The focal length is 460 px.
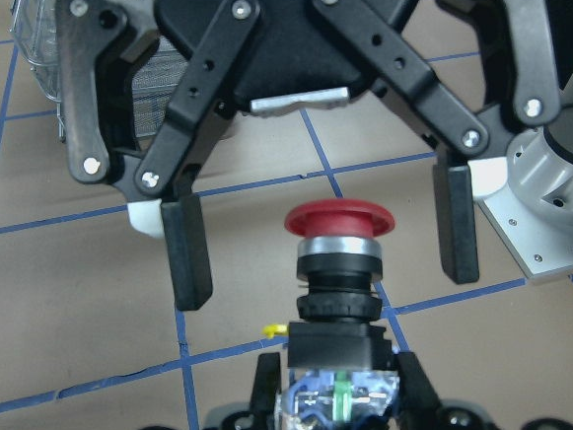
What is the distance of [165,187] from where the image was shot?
145mm

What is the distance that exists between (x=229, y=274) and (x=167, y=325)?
94mm

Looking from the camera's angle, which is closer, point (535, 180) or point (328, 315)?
point (328, 315)

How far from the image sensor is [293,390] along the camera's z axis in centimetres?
13.2

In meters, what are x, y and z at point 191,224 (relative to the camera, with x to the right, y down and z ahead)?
(-0.031, 0.003, 0.153)

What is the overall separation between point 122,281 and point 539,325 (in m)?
0.500

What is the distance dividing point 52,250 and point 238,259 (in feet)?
0.769

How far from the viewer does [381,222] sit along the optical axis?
15.0cm

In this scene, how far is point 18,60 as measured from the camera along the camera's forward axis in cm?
84.1

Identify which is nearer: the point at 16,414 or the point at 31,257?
the point at 16,414

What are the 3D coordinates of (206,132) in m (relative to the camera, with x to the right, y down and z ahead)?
(-0.025, -0.026, 0.144)

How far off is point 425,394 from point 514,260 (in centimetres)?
52.6

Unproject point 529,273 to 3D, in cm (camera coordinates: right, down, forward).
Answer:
(30.5, 7.4, 56.5)

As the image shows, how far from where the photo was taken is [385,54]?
0.130 m

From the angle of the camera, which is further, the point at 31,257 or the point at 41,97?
the point at 41,97

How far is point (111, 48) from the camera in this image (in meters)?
0.143

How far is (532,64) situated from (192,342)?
1.509 feet

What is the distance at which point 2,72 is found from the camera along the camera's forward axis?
2.686 feet

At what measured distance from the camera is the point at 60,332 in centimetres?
51.8

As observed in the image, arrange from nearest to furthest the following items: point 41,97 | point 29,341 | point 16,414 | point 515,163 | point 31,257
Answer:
point 16,414 < point 29,341 < point 31,257 < point 515,163 < point 41,97

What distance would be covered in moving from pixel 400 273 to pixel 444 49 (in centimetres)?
52.6

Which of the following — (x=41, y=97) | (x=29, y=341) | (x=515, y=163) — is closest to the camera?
(x=29, y=341)

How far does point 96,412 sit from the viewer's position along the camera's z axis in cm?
46.5
